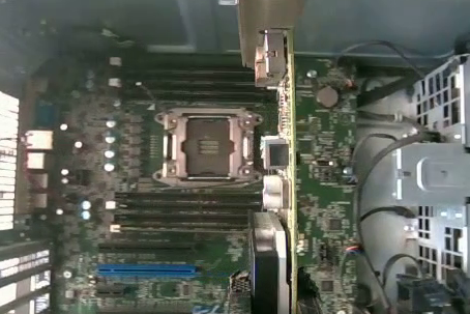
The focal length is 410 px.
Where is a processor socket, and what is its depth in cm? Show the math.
Position in the image: (209, 141)
Endpoints: (164, 147), (254, 147)
Size in pixels = 254 - 164 = 90 px
Physical size ≈ 8.5 cm
Distance from the camera = focal length · physical size / size in pixels = 410 · 8.5 / 90 = 38.7 cm
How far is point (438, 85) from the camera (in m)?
0.364
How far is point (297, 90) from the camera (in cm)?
39.8
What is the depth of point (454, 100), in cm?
33.5
